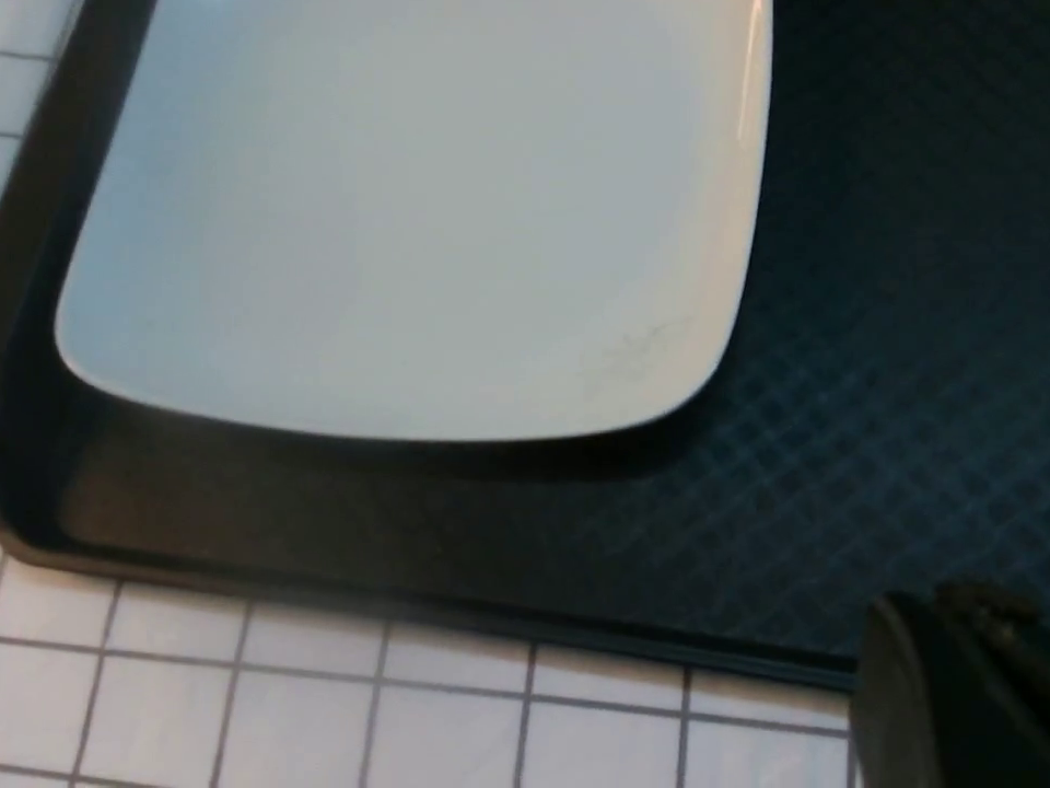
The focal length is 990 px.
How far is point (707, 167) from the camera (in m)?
0.370
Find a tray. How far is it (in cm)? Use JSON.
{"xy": [930, 436], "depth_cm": 32.5}
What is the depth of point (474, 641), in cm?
32.3
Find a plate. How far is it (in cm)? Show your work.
Position in the image: (415, 242)
Edge pixels: (85, 220), (754, 220)
Span in pixels = 754 − 85 = 669 px
Physical span ≈ 25.7 cm
Depth = focal length × physical span ÷ span in pixels = 990 × 25.7 ÷ 669 = 38.0 cm
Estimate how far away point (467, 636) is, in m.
0.324
